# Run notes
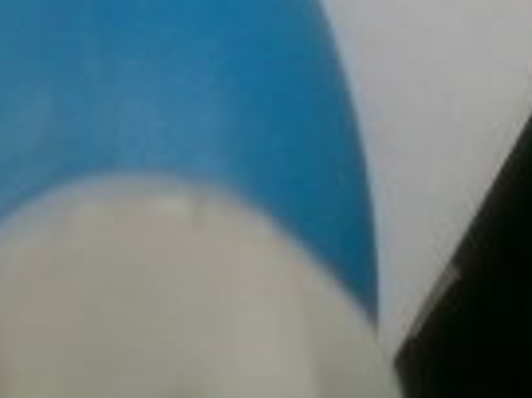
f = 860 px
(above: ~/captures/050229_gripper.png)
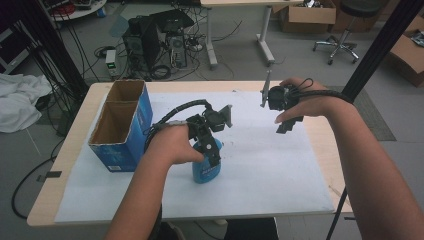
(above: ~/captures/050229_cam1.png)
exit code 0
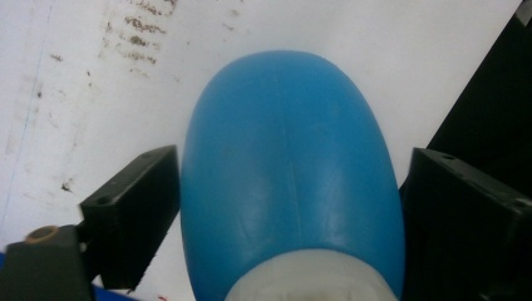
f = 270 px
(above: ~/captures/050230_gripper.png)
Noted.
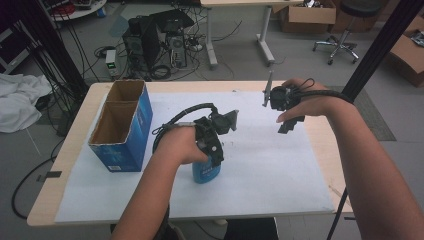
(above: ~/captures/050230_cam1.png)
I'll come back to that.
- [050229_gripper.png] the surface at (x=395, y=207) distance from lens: 0.261 meters
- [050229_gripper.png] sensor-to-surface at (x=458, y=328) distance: 0.403 meters
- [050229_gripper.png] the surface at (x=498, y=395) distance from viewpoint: 0.401 meters
